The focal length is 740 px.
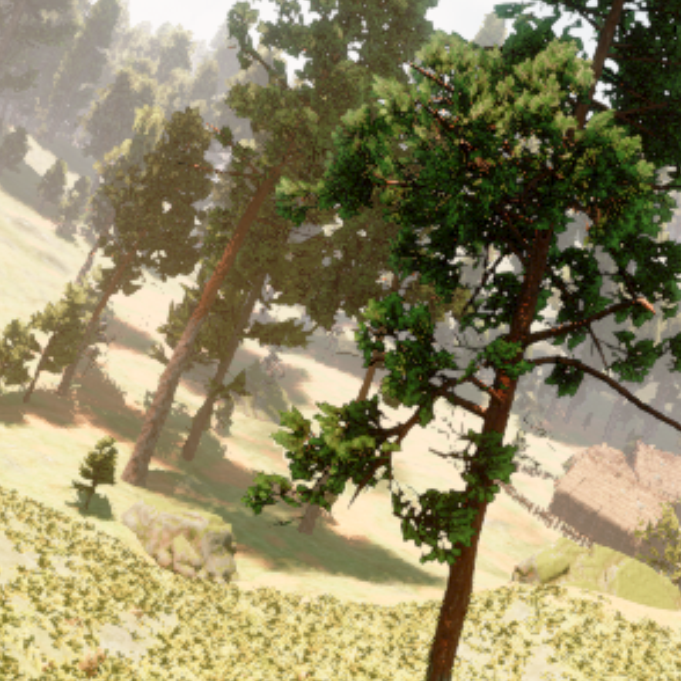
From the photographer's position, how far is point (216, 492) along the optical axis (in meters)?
56.2

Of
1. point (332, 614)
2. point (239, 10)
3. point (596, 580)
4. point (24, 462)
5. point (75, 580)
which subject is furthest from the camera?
point (24, 462)

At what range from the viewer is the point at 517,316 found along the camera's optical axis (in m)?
13.1

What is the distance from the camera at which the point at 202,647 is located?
29480mm

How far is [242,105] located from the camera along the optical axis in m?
49.5

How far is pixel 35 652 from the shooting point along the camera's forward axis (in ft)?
73.3

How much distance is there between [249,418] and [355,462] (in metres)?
72.0

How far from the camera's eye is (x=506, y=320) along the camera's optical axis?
15735 millimetres

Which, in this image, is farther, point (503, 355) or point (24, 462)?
point (24, 462)

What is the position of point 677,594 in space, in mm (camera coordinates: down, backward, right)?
(13199, -39088, 17991)

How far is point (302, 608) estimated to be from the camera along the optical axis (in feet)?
119

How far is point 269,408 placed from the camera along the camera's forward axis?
83352 mm

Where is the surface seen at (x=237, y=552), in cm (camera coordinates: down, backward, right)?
(1111, -4400, -513)

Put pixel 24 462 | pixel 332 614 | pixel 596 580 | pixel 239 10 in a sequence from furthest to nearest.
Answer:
pixel 24 462, pixel 239 10, pixel 596 580, pixel 332 614

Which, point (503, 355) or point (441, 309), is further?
point (441, 309)

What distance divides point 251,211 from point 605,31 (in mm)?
37386

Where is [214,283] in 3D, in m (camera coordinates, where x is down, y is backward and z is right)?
(-3.99, -49.13, -7.65)

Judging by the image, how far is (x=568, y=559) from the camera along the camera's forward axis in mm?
39277

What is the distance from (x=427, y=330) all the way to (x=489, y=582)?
1964 inches

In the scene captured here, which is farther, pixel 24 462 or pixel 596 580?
pixel 24 462

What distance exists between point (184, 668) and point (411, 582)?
24.5 meters

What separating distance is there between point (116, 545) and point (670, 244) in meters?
31.0

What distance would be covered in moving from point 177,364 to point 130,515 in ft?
36.9
